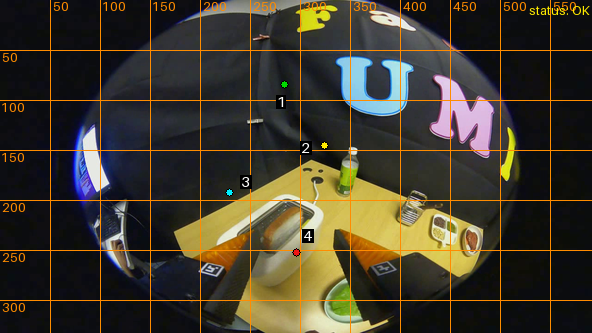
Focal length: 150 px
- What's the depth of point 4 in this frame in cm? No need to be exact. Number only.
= 23
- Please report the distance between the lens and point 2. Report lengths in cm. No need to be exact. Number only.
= 81
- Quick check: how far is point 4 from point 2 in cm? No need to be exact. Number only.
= 68
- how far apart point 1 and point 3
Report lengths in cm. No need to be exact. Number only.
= 82
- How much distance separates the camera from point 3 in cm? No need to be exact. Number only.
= 85
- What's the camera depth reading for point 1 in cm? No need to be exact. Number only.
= 76
